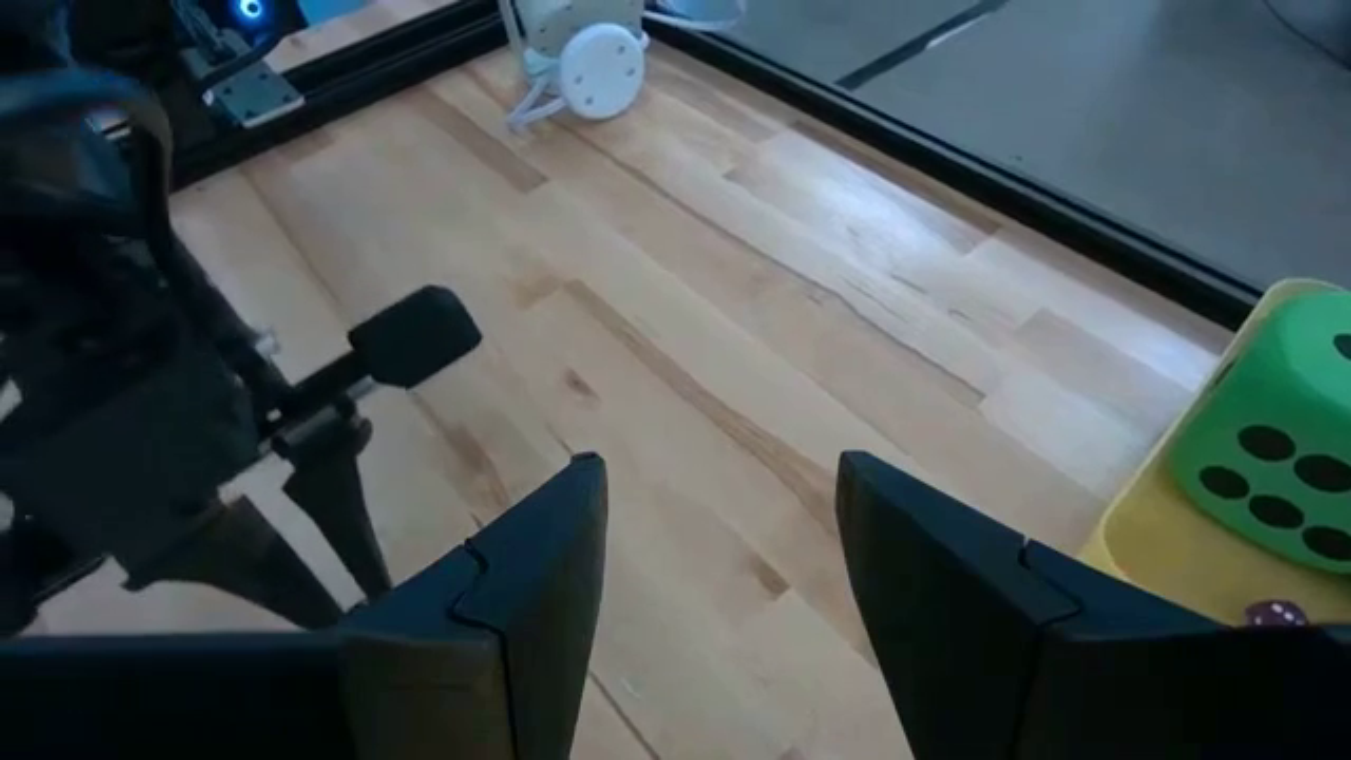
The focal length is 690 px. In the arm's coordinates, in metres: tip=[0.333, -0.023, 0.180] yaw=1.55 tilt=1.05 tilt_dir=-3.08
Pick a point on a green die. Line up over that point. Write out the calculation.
Green die: at (1288, 423)
Spot straight below the gripper: (769, 750)
Error right in the image ≈ 0.196 m
Error up in the image ≈ 0.091 m
Image right, in the arm's axes = (cos(yaw), sin(yaw)) = (cos(1.55), sin(1.55)) = (0.021, 1.000)
Image up, in the arm's axes = (-sin(yaw), cos(yaw)) = (-1.000, 0.021)
Move = error right × image right + error up × image up = 0.196 × (0.021, 1.000) + 0.091 × (-1.000, 0.021) = (-0.087, 0.198) m
Target = tip + move = (0.333, -0.023) + (-0.087, 0.198) = (0.246, 0.175) m
Distance to move = √((-0.087)² + 0.198²) = 0.216 m
Lined up before the move (within 0.02 m)? 0.216 ≥ 0.02, so no
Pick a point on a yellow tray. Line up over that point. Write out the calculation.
Yellow tray: at (1151, 560)
Spot straight below the gripper: (769, 750)
Error right in the image ≈ 0.166 m
Error up in the image ≈ 0.069 m
Image right, in the arm's axes = (cos(yaw), sin(yaw)) = (cos(1.55), sin(1.55)) = (0.021, 1.000)
Image up, in the arm's axes = (-sin(yaw), cos(yaw)) = (-1.000, 0.021)
Move = error right × image right + error up × image up = 0.166 × (0.021, 1.000) + 0.069 × (-1.000, 0.021) = (-0.066, 0.167) m
Target = tip + move = (0.333, -0.023) + (-0.066, 0.167) = (0.267, 0.144) m
Distance to move = √((-0.066)² + 0.167²) = 0.180 m
Lined up before the move (within 0.02 m)? 0.180 ≥ 0.02, so no
